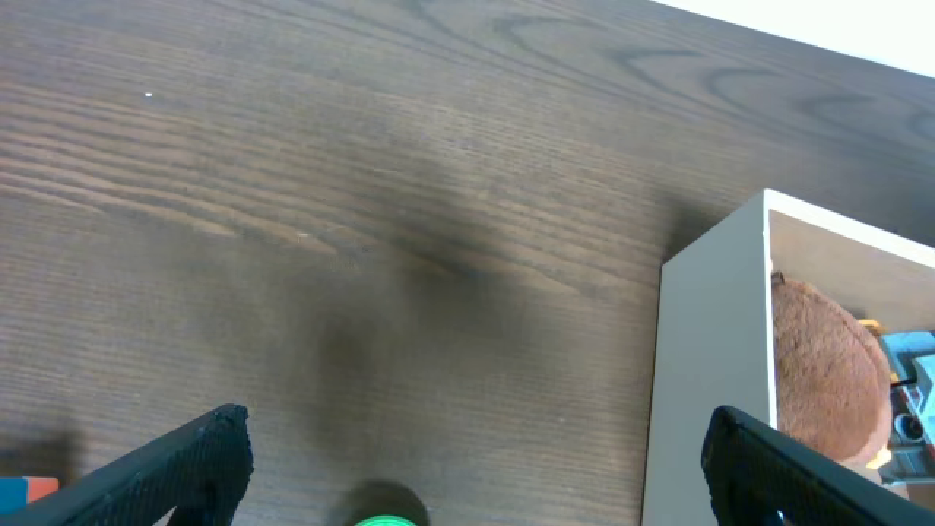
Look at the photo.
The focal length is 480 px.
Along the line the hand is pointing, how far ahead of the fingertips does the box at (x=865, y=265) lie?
184 millimetres from the fingertips.
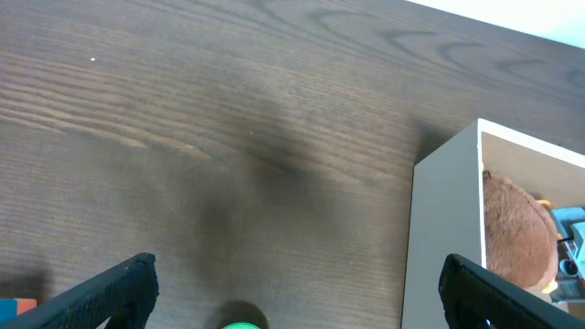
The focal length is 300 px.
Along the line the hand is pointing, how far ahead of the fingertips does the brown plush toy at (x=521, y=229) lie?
127 millimetres from the fingertips.
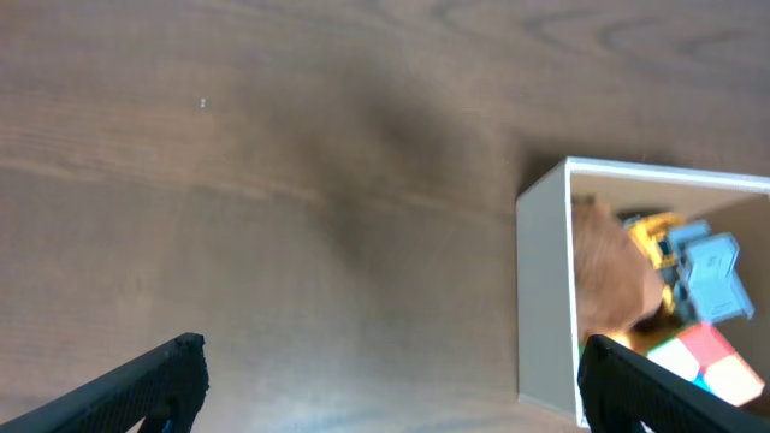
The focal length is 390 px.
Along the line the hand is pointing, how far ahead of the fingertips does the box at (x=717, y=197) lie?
237 millimetres from the fingertips.
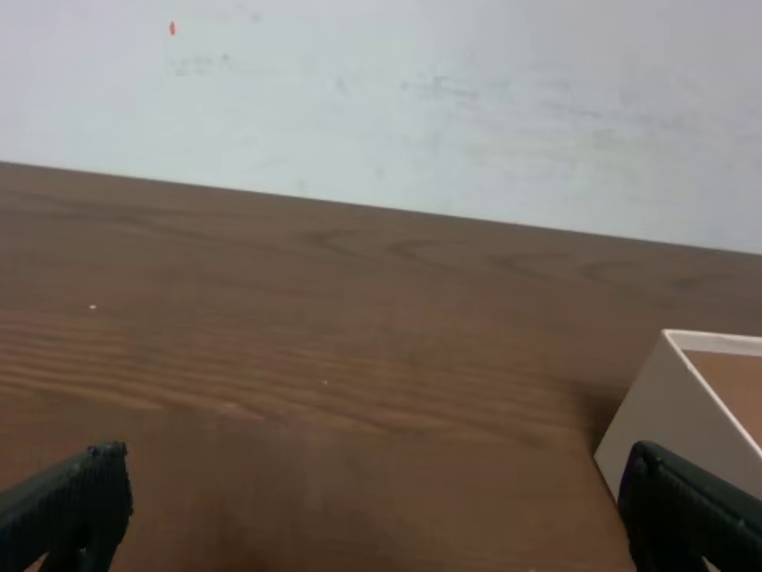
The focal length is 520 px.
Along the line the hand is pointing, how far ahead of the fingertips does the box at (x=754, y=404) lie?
171 millimetres from the fingertips.
